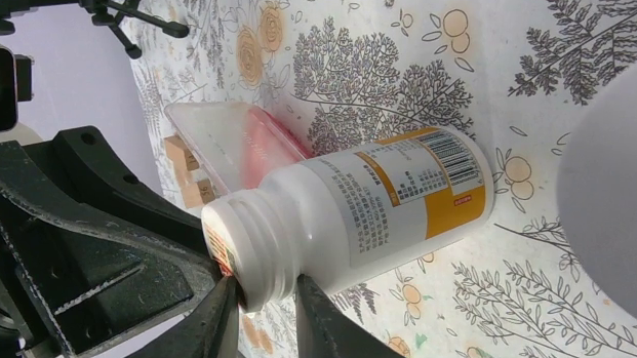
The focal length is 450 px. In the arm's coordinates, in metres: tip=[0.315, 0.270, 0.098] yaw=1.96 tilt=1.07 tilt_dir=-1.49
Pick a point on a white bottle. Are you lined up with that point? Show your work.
White bottle: at (352, 211)
Where the gripper would land, going straight down: (467, 207)
Error right in the picture ~ 0.006 m, ignoring height (the point only appears left of the landing spot because of the viewpoint)
Error up in the picture ~ 0.022 m
Picture right, in the arm's axes = (cos(yaw), sin(yaw)) = (cos(1.96), sin(1.96)) = (-0.379, 0.925)
Picture up, in the arm's axes = (-sin(yaw), cos(yaw)) = (-0.925, -0.379)
Move = error right * picture right + error up * picture up = 0.006 * (-0.379, 0.925) + 0.022 * (-0.925, -0.379) = (-0.023, -0.003) m
New position = tip + move = (0.315, 0.270) + (-0.023, -0.003) = (0.292, 0.267) m
Distance to move = sqrt((-0.023)**2 + (-0.003)**2) = 0.023 m
Lined up (within 0.02 m)? 0.023 >= 0.02, so no
